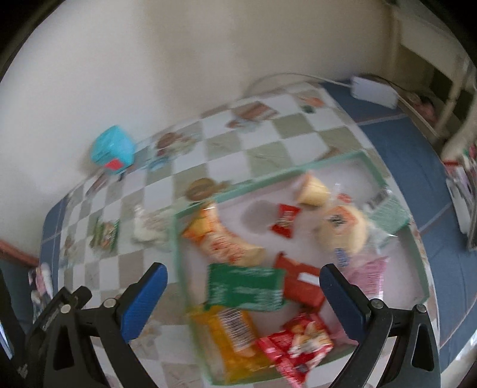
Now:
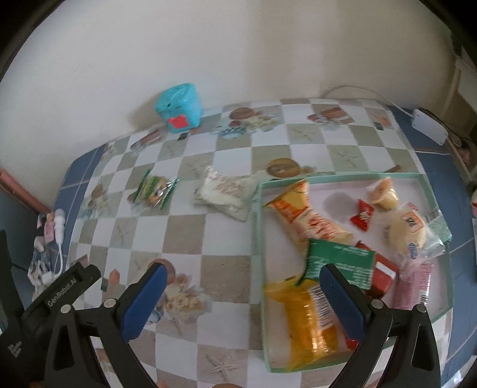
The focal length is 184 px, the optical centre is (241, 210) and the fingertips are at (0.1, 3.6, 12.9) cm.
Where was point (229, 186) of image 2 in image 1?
[152, 222]
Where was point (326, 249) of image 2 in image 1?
[223, 275]
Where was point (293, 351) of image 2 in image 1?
[224, 367]
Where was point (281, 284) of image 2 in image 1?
[196, 309]
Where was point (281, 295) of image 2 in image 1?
[199, 318]
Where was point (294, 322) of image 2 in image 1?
[218, 341]
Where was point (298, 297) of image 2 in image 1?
[211, 320]
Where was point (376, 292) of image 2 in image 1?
[306, 306]
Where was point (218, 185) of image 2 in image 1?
[145, 223]
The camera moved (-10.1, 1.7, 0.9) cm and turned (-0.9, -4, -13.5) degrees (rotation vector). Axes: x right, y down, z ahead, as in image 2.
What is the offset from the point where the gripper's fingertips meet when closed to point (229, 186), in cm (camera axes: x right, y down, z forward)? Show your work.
Match in image 1: (152, 222)
Lens distortion: too large to triangulate
Depth by eye ≈ 26.0 cm
Right of the camera = (x − centre x) × depth / focal length = (229 − 241) × 26.0 / 184 = -1.7 cm
Down from the camera = (y − centre y) × depth / focal length = (186 − 210) × 26.0 / 184 = -3.4 cm
Offset = (right, down, depth) − fingertips = (-1.7, -3.4, 26.0) − (0.1, 3.6, 12.9) = (-1.8, -7.0, 13.1) cm
Between the fingers? no
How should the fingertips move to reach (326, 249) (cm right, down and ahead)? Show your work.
Match in image 1: (223, 275)
Lens distortion: too large to triangulate
Depth by eye ≈ 16.3 cm
Right of the camera ≈ 8.3 cm
Down from the camera ≈ 3.9 cm
Offset = (right, down, depth) − fingertips = (8.3, 3.9, 16.3) − (0.1, 3.6, 12.9) = (8.2, 0.3, 3.4) cm
Between the fingers? no
